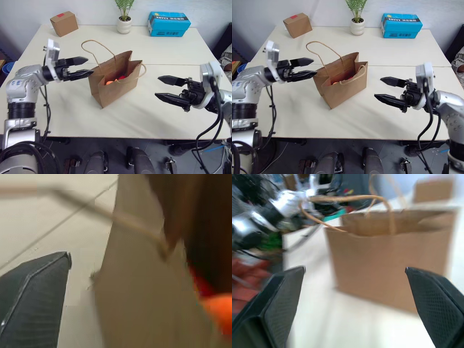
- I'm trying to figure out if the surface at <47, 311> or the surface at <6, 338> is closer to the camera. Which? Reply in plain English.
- The surface at <6, 338>, it seems.
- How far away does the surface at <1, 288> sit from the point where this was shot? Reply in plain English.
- It's 7.6 cm away.
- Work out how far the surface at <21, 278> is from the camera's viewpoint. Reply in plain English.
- The depth is 7.8 cm.
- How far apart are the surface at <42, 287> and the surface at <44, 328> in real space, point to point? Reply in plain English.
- It's about 0.9 cm.
